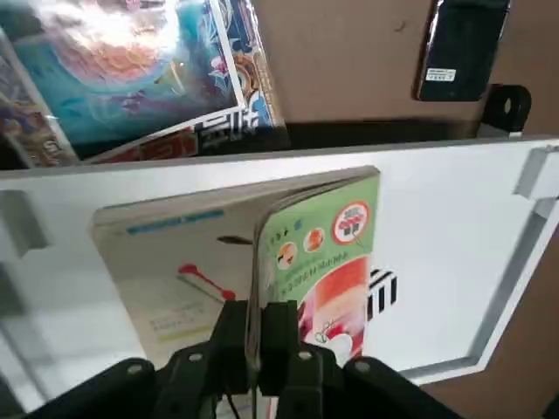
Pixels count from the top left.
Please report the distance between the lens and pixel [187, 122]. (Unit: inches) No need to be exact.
11 inches
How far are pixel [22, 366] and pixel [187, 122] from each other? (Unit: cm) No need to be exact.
20 centimetres
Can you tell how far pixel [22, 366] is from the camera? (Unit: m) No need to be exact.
0.22 metres
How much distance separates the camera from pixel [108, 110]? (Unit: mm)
243 millimetres
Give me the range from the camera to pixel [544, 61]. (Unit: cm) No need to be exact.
34 centimetres
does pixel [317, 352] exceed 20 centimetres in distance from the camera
no
